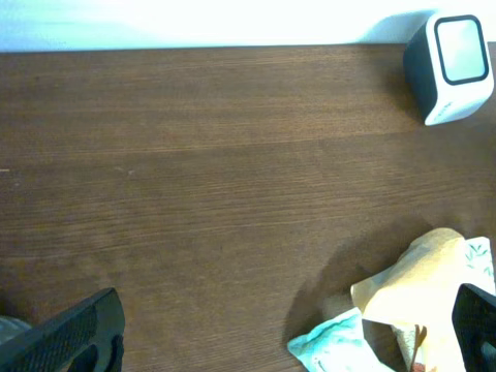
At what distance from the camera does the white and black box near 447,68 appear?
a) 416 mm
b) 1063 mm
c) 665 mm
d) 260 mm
a) 416 mm
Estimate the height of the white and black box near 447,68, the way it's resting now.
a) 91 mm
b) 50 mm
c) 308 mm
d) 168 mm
a) 91 mm
